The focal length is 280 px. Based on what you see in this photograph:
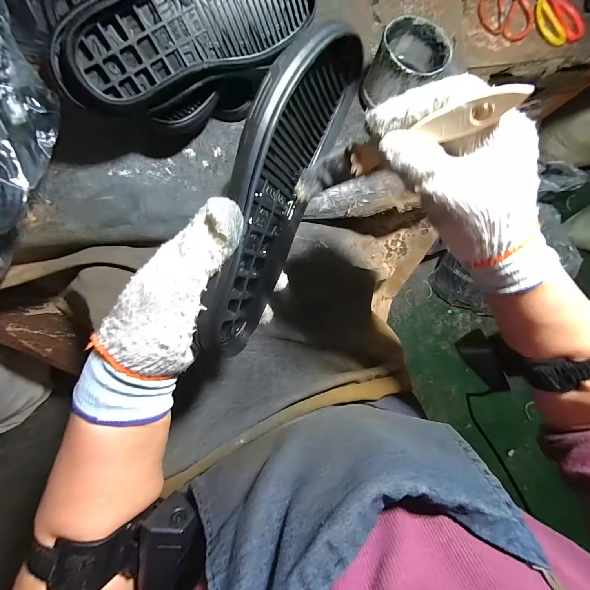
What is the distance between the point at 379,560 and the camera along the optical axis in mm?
166

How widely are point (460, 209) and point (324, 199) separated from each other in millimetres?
260

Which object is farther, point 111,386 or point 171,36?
point 171,36

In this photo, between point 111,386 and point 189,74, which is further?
point 189,74

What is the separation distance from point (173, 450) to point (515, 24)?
0.96 meters

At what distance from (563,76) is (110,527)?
4.022ft

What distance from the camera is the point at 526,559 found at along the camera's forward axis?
154mm

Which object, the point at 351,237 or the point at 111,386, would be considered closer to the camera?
the point at 111,386

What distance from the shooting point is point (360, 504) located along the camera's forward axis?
163mm

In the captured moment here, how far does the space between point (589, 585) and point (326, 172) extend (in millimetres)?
308

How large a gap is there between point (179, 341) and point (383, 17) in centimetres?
61.4

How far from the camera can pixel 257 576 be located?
0.548 feet

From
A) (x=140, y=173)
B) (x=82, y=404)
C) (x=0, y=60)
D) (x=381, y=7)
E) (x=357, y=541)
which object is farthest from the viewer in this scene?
(x=381, y=7)

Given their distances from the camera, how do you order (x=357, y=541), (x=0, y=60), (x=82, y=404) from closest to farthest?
1. (x=357, y=541)
2. (x=82, y=404)
3. (x=0, y=60)

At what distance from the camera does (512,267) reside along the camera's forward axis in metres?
0.21

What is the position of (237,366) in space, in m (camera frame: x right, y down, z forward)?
(-0.088, 0.110, 0.425)

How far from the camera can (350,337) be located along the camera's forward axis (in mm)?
431

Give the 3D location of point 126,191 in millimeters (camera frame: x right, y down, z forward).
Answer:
(-230, -141, 378)

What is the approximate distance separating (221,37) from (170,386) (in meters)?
0.37

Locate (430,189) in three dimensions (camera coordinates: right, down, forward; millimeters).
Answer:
(91, -71, 187)

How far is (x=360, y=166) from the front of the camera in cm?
22.4

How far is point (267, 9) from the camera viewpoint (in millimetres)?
313

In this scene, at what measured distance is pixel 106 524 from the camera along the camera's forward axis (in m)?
0.19
